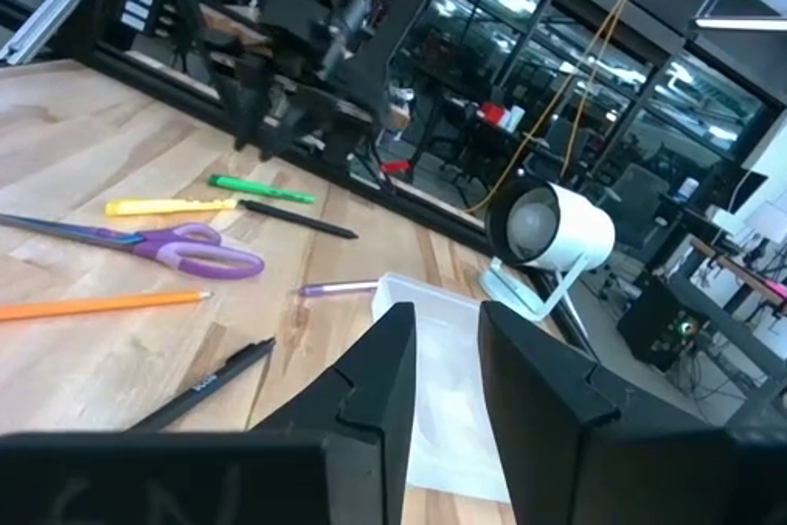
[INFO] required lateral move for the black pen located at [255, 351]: Left
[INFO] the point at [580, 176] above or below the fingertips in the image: Above
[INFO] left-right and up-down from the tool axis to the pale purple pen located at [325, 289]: Left 9.1 centimetres, down 14.6 centimetres
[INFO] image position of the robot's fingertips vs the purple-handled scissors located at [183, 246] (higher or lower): Lower
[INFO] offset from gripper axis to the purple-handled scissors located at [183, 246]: Left 19.3 centimetres, down 8.6 centimetres
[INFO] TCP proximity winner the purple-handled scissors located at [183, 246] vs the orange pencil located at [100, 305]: The orange pencil
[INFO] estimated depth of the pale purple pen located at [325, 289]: 46.4 centimetres
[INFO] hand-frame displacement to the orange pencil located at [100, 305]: Left 20.6 centimetres, down 9.0 centimetres, forward 18.3 centimetres
